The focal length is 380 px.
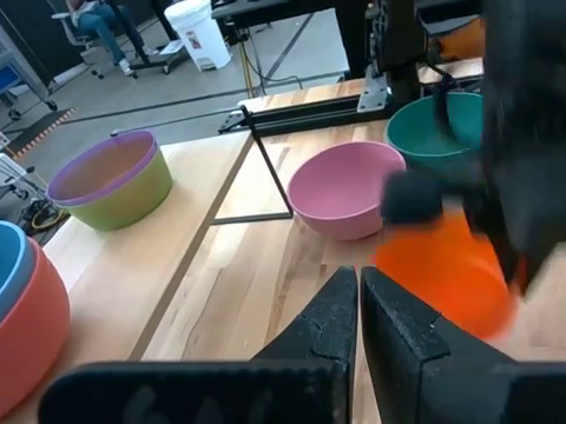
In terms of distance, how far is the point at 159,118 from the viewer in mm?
3461

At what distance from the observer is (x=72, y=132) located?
3921 millimetres

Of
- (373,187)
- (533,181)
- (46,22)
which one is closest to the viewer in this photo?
(533,181)

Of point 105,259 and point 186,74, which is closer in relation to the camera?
point 105,259

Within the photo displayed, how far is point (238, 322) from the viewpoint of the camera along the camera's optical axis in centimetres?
45.7

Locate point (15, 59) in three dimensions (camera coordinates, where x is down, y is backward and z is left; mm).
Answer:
(-1518, -4082, 2636)

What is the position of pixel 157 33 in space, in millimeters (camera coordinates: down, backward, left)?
(-2222, -4934, 1543)

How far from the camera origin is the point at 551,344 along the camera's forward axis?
0.309 metres

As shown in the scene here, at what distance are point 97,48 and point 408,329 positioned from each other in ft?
18.940

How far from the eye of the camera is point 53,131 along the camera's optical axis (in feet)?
13.474

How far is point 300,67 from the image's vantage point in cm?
315.8

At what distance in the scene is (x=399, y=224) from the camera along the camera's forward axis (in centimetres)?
24.2

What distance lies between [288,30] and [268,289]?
399.6 centimetres

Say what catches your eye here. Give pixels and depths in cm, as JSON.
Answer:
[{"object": "red bowl", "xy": [24, 336], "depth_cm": 24.7}, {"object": "green bowl", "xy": [119, 201], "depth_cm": 38.7}]

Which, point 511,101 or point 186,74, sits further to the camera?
point 186,74

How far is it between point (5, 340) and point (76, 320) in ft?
0.312

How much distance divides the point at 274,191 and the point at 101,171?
0.254 meters

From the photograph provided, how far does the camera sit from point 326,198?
52.0 centimetres
